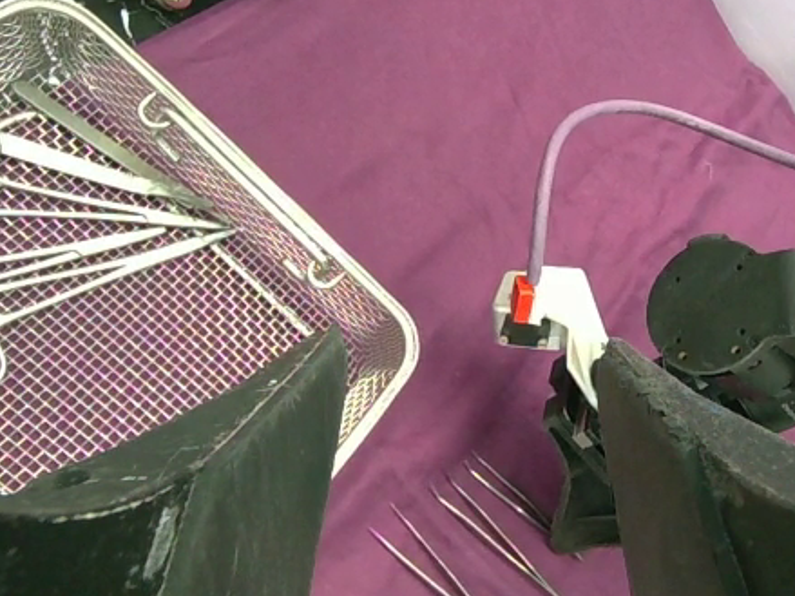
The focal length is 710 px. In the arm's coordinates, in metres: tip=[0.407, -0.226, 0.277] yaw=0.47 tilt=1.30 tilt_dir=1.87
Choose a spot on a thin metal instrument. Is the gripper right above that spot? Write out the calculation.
Thin metal instrument: at (60, 115)
Going straight down, the gripper lands at: (204, 462)
Offset right in the image ~ -0.099 m
Offset up in the image ~ 0.168 m
Image right, in the arm's axes = (cos(yaw), sin(yaw)) = (cos(0.47), sin(0.47)) = (0.892, 0.453)
Image up, in the arm's axes = (-sin(yaw), cos(yaw)) = (-0.453, 0.892)
Move = offset right * image right + offset up * image up = -0.099 * (0.892, 0.453) + 0.168 * (-0.453, 0.892) = (-0.164, 0.105) m
New position = tip + move = (0.407, -0.226) + (-0.164, 0.105) = (0.243, -0.121) m
Length of the move = sqrt((-0.164)**2 + 0.105**2) = 0.195 m
Lined up (within 0.02 m)? 0.195 >= 0.02, so no
